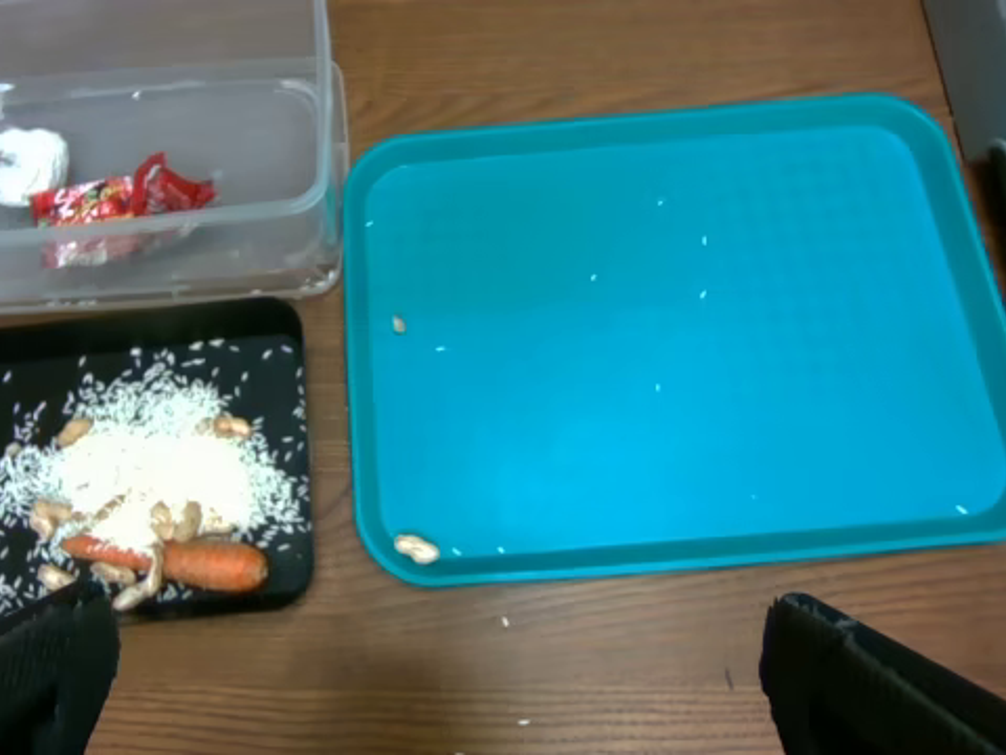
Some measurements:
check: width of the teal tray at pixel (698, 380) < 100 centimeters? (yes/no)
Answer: yes
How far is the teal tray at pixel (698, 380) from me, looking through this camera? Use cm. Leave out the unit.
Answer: 43.2
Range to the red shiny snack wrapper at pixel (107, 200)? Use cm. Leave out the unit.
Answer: 46.5
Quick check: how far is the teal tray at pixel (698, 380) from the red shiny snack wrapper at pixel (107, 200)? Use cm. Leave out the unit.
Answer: 41.4
